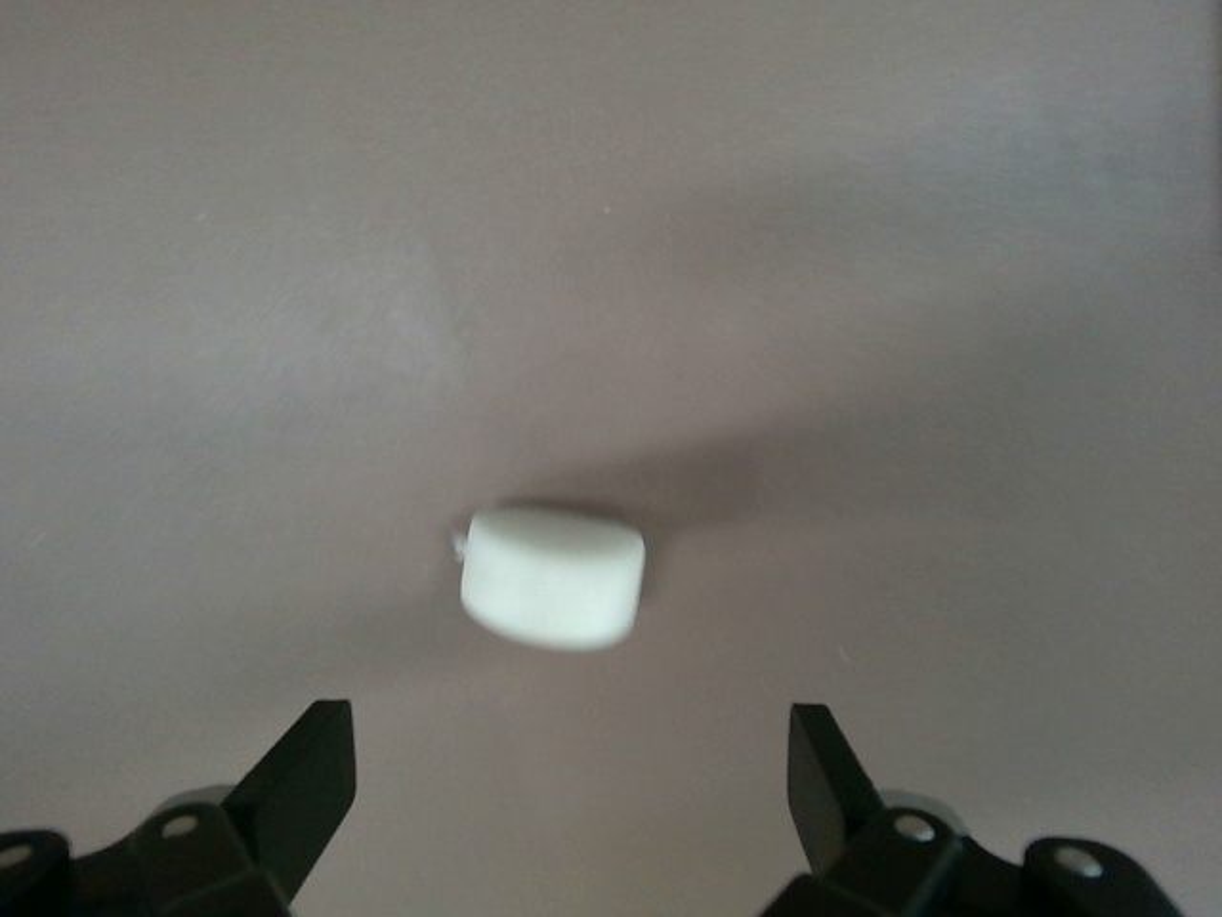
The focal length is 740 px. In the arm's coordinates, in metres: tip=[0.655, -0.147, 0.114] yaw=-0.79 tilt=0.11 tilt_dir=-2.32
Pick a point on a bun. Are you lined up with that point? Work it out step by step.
Bun: pixel (554, 574)
Spot straight below the gripper: (584, 606)
Error right in the image ≈ -0.010 m
Error up in the image ≈ 0.011 m
Image right, in the arm's axes = (cos(yaw), sin(yaw)) = (cos(-0.79), sin(-0.79)) = (0.704, -0.710)
Image up, in the arm's axes = (-sin(yaw), cos(yaw)) = (0.710, 0.704)
Move = error right × image right + error up × image up = -0.010 × (0.704, -0.710) + 0.011 × (0.710, 0.704) = (0.001, 0.015) m
Target = tip + move = (0.655, -0.147) + (0.001, 0.015) = (0.656, -0.132) m
Distance to move = √(0.001² + 0.015²) = 0.015 m
Lined up (within 0.02 m)? 0.015 < 0.02, so yes
